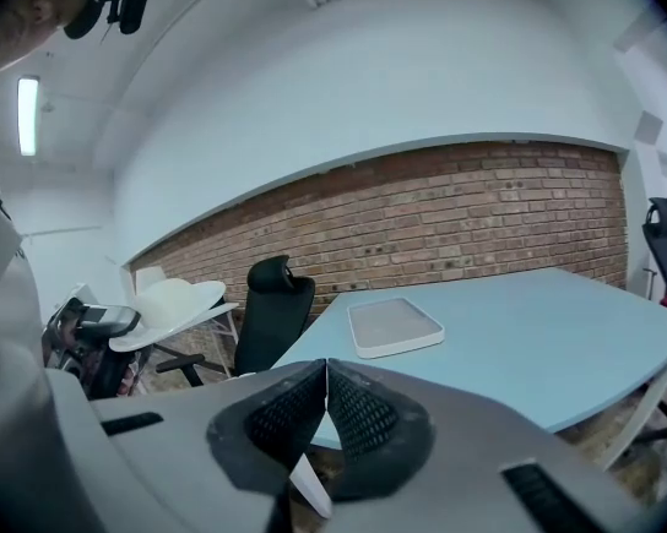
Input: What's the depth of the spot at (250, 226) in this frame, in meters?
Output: The spot at (250, 226) sits about 1.166 meters away.
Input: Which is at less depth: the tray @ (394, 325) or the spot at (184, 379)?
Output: It's the tray @ (394, 325).
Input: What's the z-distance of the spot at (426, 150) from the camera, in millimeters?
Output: Somewhere near 803 millimeters.
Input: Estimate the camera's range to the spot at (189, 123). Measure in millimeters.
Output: It's 1046 millimeters away.
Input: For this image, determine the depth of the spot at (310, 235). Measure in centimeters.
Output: Roughly 105.2 centimeters.
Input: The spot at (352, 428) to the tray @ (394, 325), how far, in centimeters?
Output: Around 48.2 centimeters, point to point.
